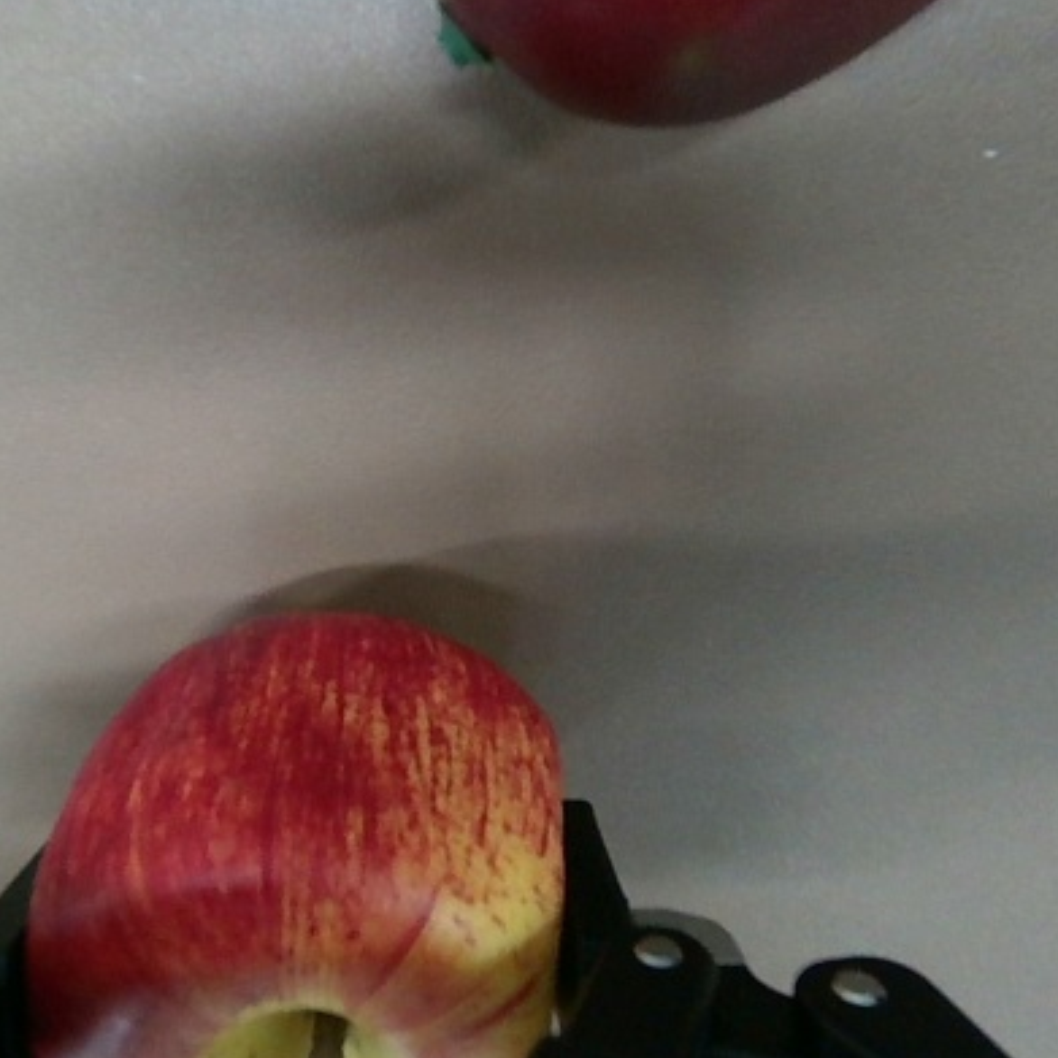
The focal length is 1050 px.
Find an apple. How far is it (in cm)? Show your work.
Location: (307, 834)
Edge pixels: (44, 853), (561, 853)
Apparent span = 561 − 44 = 517 px
Real span ≈ 5.8 cm
Depth = focal length × real span ÷ apparent span = 1050 × 5.8 ÷ 517 = 11.8 cm
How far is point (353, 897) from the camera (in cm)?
10.6
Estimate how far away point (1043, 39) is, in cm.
12.2
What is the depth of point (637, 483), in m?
0.151
